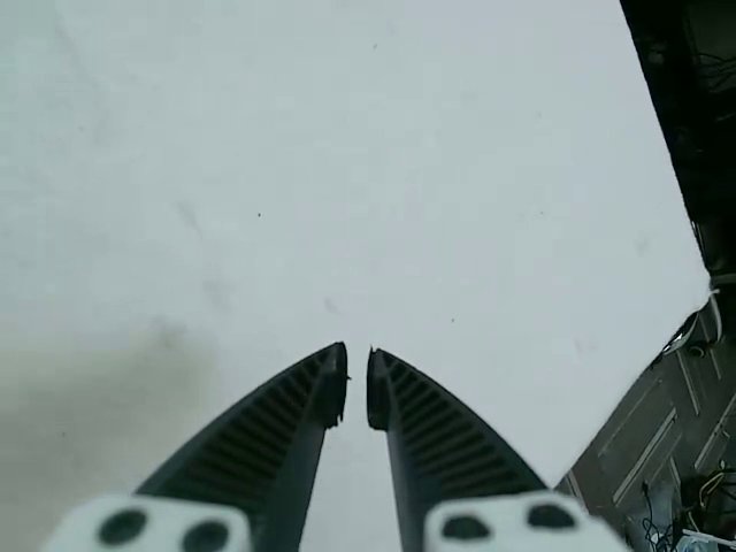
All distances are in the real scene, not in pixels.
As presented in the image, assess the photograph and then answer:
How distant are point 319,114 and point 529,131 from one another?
5.28 inches

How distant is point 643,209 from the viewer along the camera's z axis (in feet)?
1.147

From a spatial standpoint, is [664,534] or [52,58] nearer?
[52,58]

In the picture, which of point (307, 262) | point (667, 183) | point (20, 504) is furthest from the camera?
point (667, 183)

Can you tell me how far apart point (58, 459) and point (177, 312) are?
4.9 centimetres

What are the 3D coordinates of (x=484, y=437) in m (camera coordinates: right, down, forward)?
(0.020, 0.031, 0.098)

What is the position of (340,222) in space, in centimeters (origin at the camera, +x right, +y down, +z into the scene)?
(-1.4, -2.1, 20.0)

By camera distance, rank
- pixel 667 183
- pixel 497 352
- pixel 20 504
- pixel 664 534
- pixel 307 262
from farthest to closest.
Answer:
pixel 664 534, pixel 667 183, pixel 497 352, pixel 307 262, pixel 20 504

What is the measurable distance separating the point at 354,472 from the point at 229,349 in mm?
66

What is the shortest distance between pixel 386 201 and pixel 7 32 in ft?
0.439

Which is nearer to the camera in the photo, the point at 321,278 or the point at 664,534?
the point at 321,278

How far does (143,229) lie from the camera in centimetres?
15.4

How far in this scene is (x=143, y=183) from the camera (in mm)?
155

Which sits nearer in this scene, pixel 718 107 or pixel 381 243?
pixel 381 243

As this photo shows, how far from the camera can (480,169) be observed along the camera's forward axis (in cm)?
25.3

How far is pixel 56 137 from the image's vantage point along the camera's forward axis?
0.142 meters

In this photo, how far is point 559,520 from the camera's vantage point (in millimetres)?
75

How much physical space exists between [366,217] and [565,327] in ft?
0.451

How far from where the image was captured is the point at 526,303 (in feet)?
0.861

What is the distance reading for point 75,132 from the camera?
5.72 inches

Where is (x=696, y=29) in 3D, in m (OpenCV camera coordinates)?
(1.111, -0.863, 1.807)

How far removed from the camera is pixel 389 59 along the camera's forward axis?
22.5 centimetres

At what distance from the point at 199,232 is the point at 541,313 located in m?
0.179
